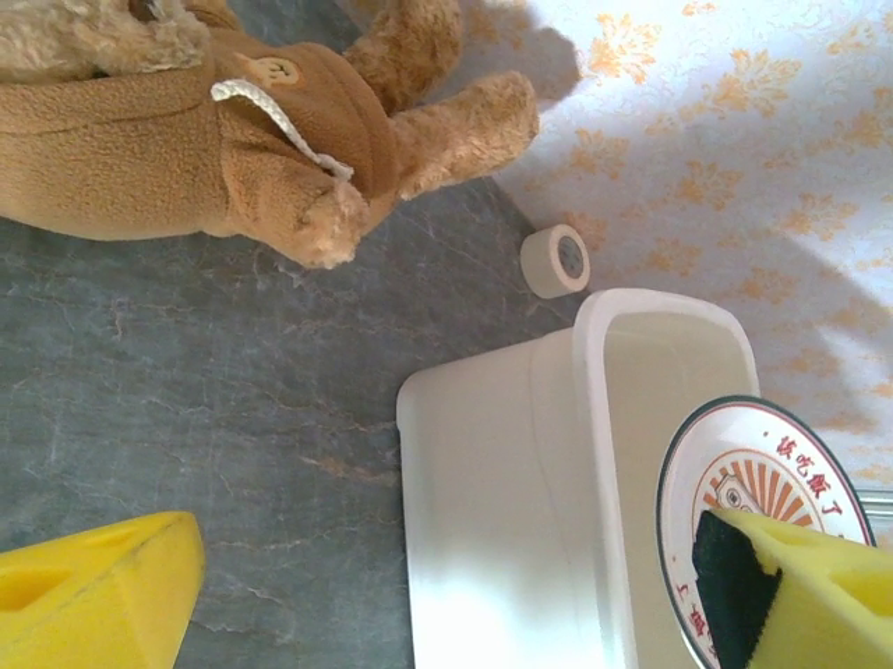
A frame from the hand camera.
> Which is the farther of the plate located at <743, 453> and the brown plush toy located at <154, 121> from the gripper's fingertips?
The plate.
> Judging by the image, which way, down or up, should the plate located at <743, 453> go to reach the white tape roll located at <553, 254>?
Up.
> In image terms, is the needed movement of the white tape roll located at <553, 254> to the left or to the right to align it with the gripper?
Left.
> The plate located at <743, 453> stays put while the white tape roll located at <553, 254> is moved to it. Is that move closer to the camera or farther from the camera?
Closer.
